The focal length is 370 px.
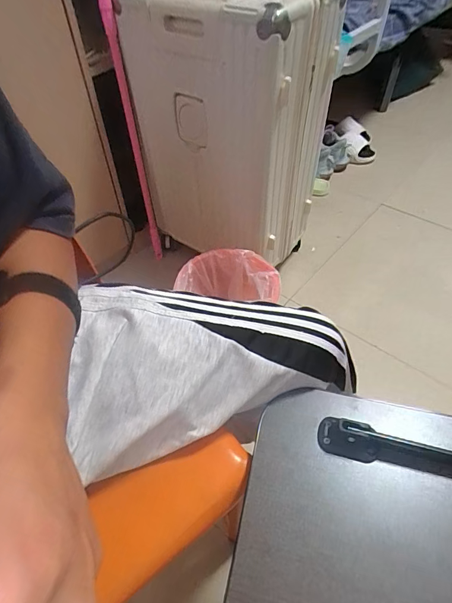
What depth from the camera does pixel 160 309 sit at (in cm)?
39.2

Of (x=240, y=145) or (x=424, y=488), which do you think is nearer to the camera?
(x=424, y=488)

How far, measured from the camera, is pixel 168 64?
0.824 metres

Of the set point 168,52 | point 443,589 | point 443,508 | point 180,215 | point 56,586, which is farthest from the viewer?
point 180,215

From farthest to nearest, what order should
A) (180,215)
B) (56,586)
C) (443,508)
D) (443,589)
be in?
(180,215)
(443,508)
(443,589)
(56,586)

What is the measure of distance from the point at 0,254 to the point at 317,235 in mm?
1151

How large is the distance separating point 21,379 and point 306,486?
28.9 centimetres

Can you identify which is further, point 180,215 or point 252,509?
point 180,215

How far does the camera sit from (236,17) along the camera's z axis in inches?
27.47

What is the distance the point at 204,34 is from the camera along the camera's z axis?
0.757m

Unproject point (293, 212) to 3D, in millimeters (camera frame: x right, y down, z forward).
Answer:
(185, -244, 1055)

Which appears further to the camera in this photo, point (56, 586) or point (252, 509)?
point (252, 509)

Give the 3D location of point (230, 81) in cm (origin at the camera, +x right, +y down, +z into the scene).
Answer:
(0.8, -44.3, 77.7)

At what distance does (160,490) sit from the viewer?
0.365 m

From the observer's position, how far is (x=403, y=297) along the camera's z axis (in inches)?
58.44

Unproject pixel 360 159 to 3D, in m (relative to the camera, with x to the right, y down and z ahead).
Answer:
(0.549, -0.581, 1.589)

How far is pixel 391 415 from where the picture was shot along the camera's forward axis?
40.6 cm

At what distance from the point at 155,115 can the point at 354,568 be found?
0.981m

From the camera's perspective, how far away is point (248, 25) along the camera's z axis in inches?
26.59

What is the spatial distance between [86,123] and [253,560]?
3.281 ft

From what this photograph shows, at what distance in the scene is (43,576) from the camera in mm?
137

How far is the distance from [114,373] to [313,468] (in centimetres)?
22.3

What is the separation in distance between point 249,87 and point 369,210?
0.818m
